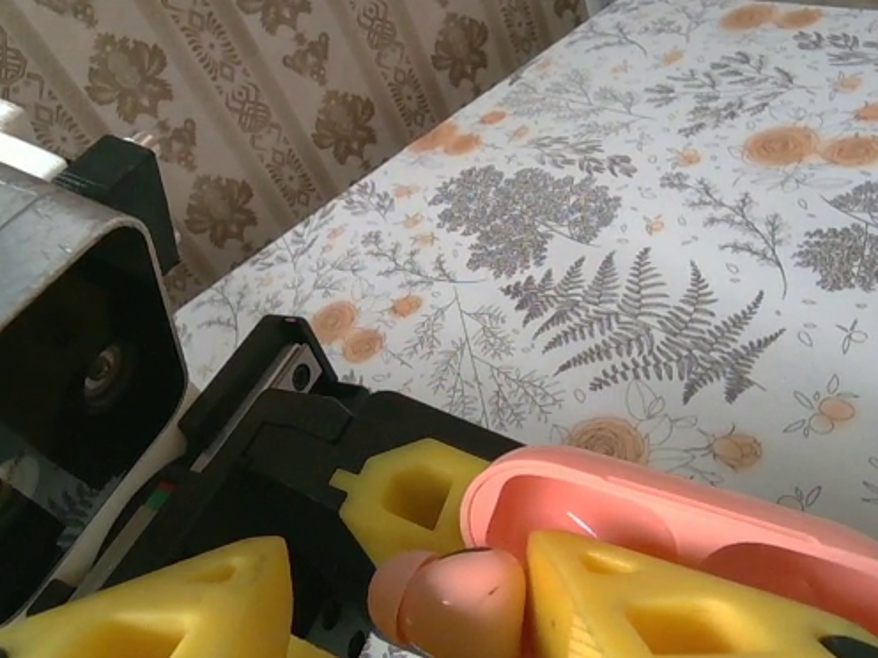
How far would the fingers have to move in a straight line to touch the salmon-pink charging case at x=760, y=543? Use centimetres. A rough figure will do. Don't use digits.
four centimetres
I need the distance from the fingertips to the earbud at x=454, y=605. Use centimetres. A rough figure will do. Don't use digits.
one centimetre
